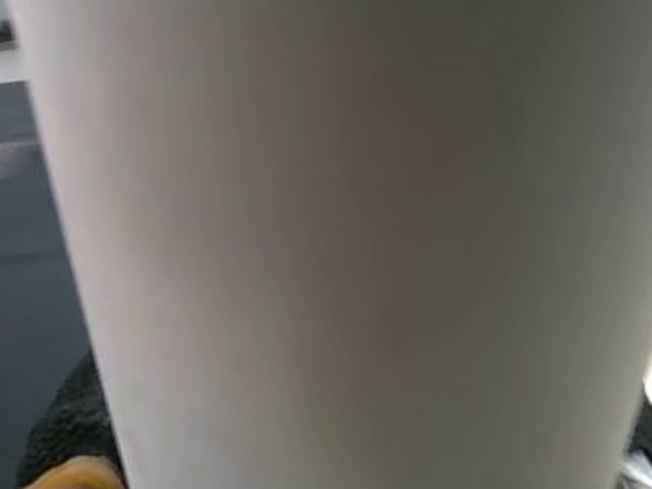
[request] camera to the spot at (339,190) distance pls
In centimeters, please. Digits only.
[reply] 4.3
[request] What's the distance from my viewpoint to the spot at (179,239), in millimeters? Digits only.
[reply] 46
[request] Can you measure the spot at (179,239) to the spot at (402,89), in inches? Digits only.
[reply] 0.8
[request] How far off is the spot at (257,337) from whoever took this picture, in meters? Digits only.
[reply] 0.050
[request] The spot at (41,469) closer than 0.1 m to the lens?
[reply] yes
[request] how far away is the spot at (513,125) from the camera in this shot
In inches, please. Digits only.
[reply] 1.7
